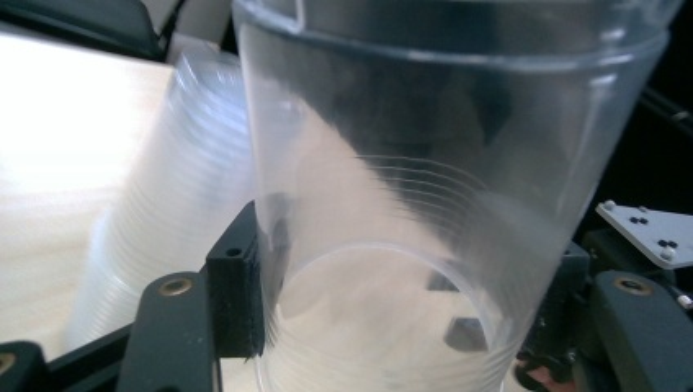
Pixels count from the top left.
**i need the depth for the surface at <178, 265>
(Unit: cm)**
about 14.9 cm

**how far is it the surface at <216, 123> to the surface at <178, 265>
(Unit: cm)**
about 6.5 cm

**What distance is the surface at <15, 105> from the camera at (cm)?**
about 30.0 cm

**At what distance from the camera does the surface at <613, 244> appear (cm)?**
about 21.9 cm

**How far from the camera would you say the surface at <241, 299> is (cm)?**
about 7.4 cm

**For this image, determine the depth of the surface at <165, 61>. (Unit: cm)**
about 106.8 cm

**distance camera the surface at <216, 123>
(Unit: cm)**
about 12.3 cm

